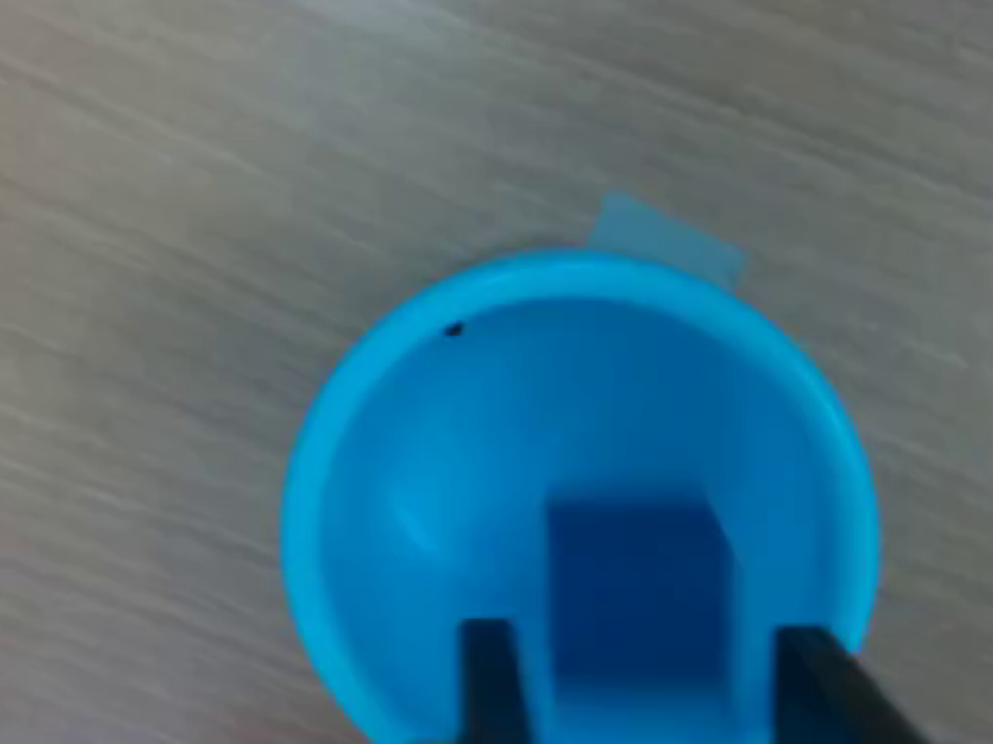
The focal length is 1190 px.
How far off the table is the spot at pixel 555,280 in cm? 7.5 cm
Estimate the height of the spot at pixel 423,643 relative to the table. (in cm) 4.8 cm
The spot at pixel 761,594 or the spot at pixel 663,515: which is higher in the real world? the spot at pixel 761,594
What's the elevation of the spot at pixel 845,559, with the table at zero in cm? 7.4 cm
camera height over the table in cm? 26.9 cm
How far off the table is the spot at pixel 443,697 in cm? 6.1 cm
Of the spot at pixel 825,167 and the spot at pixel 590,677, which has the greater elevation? the spot at pixel 590,677
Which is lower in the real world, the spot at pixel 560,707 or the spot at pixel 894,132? the spot at pixel 894,132
